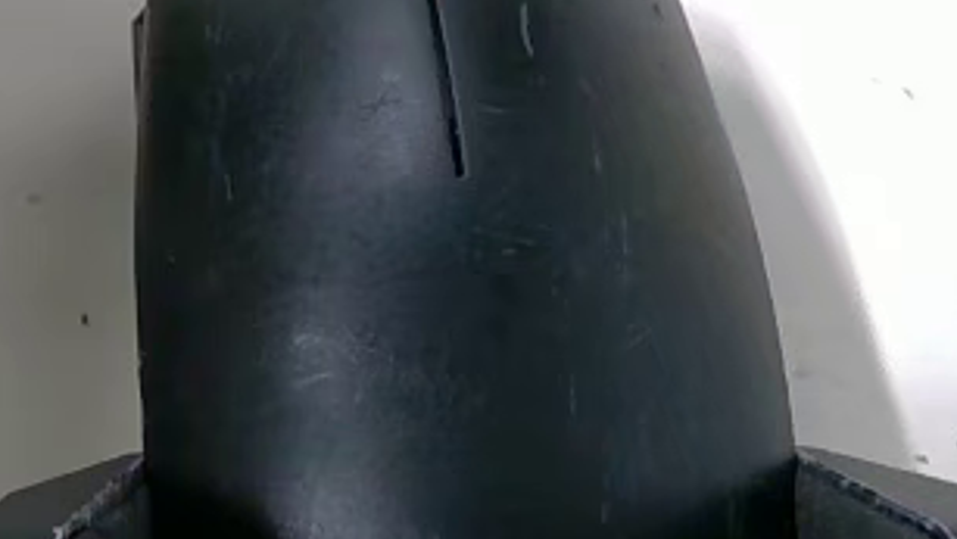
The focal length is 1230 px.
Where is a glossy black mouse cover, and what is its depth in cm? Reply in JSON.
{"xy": [472, 456], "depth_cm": 8.7}
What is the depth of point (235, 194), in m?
0.10
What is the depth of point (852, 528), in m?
0.09
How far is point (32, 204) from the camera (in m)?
0.14
